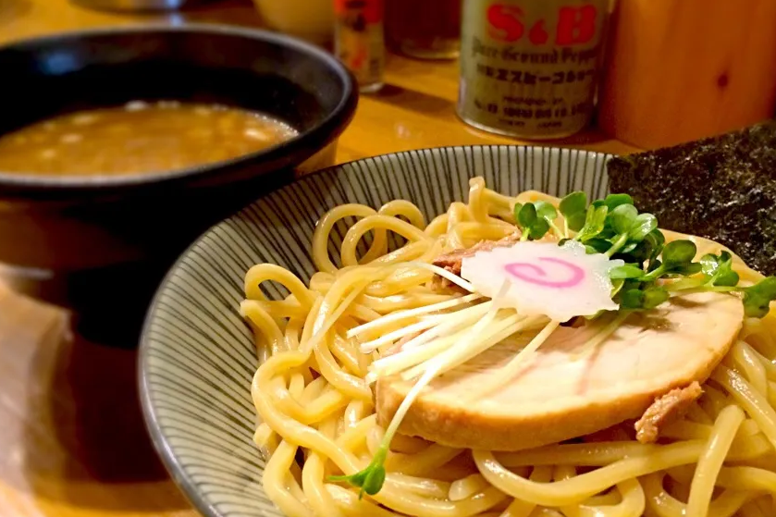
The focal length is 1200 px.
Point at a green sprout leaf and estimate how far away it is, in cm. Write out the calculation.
Pixel: (366, 476)
Endpoints: (327, 481), (384, 470)
Size in pixels = sqrt((384 - 327)^2 + (481 - 470)^2) = 58 px
Physical size ≈ 1.3 cm
Depth = focal length * physical size / size in pixels = 1200 * 1.3 / 58 = 26.9 cm
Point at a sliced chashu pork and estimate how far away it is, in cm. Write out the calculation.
Pixel: (570, 378)
Endpoints: (381, 423), (739, 328)
Size in pixels = sqrt((739 - 381)^2 + (423 - 328)^2) = 370 px
Physical size ≈ 8.6 cm
Depth = focal length * physical size / size in pixels = 1200 * 8.6 / 370 = 27.9 cm
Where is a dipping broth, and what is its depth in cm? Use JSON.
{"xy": [132, 140], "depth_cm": 41.2}
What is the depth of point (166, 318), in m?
0.302
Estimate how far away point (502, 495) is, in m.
0.281
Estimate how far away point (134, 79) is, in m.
0.434
